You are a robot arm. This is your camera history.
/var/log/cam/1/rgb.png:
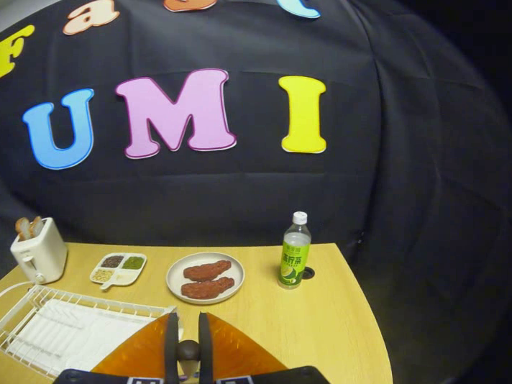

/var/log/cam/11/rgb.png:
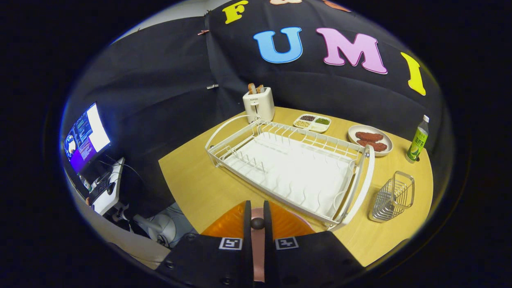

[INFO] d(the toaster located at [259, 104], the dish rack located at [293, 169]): 36.6 centimetres
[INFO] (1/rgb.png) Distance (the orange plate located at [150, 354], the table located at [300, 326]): 43.8 centimetres
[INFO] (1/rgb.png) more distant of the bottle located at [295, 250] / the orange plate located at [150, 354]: the bottle
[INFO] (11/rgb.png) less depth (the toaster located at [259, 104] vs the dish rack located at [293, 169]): the dish rack
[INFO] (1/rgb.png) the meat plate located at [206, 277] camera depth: 54.7 centimetres
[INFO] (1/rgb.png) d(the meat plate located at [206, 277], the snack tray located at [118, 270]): 26.0 centimetres
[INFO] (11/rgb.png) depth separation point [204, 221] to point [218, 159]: 12.5 centimetres
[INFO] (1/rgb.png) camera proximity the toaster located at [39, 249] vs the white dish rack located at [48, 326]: the white dish rack
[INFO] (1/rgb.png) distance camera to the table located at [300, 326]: 41.1 centimetres
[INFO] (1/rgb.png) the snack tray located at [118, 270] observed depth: 54.7 centimetres
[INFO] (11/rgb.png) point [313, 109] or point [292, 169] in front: point [292, 169]
